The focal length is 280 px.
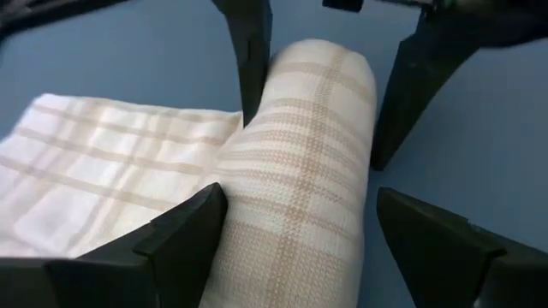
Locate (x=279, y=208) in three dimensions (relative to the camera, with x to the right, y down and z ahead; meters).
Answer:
(0.001, 0.019, 0.103)

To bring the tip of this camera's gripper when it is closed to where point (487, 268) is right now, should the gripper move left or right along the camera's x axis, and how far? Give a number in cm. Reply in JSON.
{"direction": "right", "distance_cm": 3.5}

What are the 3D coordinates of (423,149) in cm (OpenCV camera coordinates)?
(8.1, -0.4, 15.3)

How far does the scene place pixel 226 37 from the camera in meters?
0.242

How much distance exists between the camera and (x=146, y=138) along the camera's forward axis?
0.197 meters

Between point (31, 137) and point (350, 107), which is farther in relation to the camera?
point (31, 137)

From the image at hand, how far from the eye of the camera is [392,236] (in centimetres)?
9.6

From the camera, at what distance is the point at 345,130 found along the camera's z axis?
123 millimetres

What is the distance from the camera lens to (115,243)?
0.207 ft

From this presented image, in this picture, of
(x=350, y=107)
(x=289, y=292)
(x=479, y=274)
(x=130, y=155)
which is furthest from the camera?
(x=130, y=155)

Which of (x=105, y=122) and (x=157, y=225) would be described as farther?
(x=105, y=122)

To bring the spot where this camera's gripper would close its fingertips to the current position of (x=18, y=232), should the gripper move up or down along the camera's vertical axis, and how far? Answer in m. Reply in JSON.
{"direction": "down", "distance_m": 0.030}

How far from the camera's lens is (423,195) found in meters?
0.140

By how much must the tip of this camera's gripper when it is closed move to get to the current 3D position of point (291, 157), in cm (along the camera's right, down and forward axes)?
(-0.4, -1.9, 0.2)

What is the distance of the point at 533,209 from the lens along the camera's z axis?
0.124 meters

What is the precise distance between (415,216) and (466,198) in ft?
0.233

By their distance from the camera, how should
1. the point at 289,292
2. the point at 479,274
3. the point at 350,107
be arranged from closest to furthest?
the point at 479,274 → the point at 289,292 → the point at 350,107

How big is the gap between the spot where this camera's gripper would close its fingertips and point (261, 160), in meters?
0.025

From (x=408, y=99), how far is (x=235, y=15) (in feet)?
0.304

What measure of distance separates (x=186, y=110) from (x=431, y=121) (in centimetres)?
16.0

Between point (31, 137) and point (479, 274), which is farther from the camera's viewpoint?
point (31, 137)

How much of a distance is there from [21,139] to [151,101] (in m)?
0.119

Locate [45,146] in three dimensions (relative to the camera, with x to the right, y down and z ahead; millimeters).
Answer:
(-184, -8, 219)

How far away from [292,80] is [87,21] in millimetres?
337

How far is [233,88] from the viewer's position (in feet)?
0.671

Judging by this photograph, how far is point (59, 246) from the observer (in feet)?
0.548
